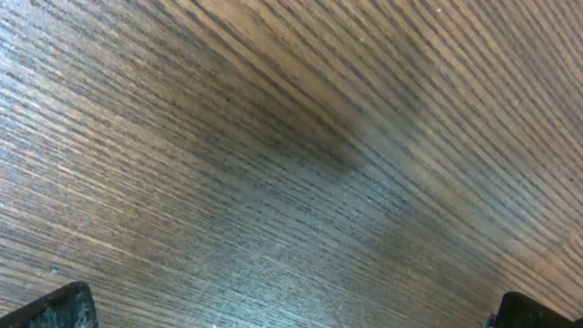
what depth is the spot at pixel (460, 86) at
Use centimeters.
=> Roughly 11.4cm.
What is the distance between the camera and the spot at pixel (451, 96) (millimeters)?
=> Roughly 115mm.
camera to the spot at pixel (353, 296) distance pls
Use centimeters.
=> Roughly 13.8cm.
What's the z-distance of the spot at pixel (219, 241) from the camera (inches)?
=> Roughly 4.5in.
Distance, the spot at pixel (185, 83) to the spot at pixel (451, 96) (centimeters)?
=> Roughly 7.1cm.
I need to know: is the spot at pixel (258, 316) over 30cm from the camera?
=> No.
